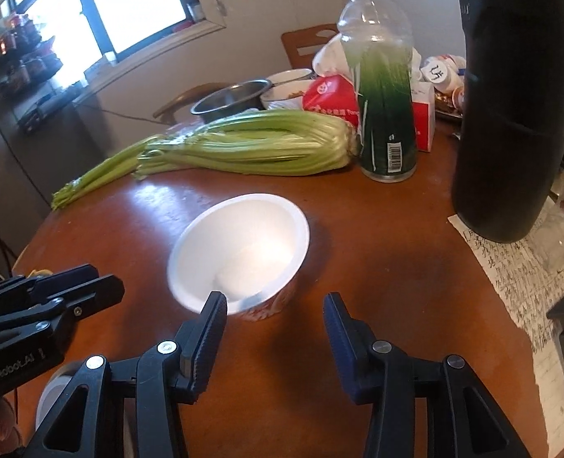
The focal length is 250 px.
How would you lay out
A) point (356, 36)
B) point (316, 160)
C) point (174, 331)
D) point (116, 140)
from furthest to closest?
point (116, 140)
point (316, 160)
point (174, 331)
point (356, 36)

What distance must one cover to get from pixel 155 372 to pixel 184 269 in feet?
0.424

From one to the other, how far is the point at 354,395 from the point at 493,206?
0.647 ft

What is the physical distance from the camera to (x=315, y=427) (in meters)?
0.126

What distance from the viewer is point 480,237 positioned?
0.598 feet

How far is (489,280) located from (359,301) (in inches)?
4.57

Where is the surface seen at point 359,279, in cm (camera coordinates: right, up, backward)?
(6.2, -4.0, -19.5)

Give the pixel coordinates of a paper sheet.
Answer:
(530, 280)

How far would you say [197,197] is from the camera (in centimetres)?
33.3

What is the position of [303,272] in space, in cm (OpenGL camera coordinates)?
(1.8, -3.7, -21.3)

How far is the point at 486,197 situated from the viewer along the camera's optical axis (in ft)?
0.536

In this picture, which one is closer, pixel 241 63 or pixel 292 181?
pixel 292 181

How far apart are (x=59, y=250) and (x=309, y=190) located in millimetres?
489

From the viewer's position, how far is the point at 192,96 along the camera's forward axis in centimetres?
108.6

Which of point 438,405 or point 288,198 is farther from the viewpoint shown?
point 288,198

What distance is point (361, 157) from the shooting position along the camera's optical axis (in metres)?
0.258

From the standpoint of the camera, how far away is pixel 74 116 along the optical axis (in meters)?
0.930

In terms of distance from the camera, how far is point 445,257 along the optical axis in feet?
0.602
